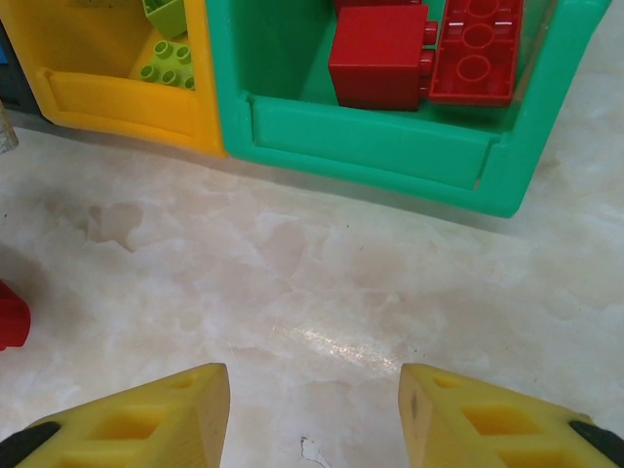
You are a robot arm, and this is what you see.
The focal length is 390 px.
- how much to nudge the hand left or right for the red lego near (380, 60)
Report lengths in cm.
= right 2.8
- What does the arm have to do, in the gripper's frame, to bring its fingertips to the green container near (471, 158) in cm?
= right 5.4, up 4.0, forward 6.1
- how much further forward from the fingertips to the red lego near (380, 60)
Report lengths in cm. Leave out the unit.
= 10.6
